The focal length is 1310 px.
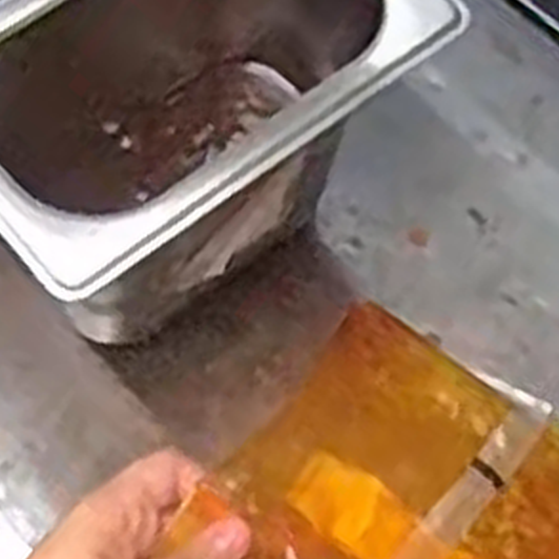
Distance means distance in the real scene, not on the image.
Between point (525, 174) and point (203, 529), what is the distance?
0.241 meters

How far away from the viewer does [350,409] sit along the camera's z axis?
1.712ft

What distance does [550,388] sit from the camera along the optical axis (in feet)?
1.841

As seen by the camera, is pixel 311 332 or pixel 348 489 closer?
pixel 348 489

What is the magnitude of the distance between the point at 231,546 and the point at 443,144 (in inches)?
9.22

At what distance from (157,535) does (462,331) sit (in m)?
0.180

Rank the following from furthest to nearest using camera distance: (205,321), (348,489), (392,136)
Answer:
1. (392,136)
2. (205,321)
3. (348,489)

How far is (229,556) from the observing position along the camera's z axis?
0.466 meters

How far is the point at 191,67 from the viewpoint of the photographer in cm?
54.0

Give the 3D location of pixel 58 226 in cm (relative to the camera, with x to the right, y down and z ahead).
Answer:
(-7.2, -1.7, 42.5)

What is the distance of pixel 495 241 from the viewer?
0.596 meters

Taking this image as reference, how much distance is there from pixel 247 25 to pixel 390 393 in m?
0.160

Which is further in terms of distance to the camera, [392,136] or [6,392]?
[392,136]

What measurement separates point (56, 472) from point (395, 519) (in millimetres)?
142

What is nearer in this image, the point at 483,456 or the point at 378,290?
the point at 483,456

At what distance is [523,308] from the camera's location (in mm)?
581

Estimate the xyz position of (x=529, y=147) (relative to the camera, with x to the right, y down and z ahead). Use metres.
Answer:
(0.114, -0.060, 0.615)

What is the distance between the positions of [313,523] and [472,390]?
90mm

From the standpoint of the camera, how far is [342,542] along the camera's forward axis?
493mm

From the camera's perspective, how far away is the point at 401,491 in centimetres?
51.6

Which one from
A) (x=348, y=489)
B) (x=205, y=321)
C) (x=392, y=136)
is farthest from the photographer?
(x=392, y=136)

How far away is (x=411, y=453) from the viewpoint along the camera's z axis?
0.521 meters

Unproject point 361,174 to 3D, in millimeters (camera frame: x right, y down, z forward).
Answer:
(37, -47, 601)
